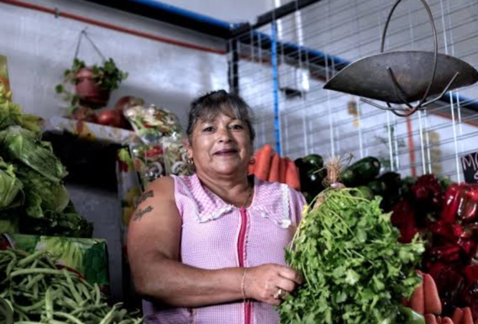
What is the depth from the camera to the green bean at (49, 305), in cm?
162.9
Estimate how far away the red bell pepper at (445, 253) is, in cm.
360.4
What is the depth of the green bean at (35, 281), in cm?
173.9
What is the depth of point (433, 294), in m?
3.01
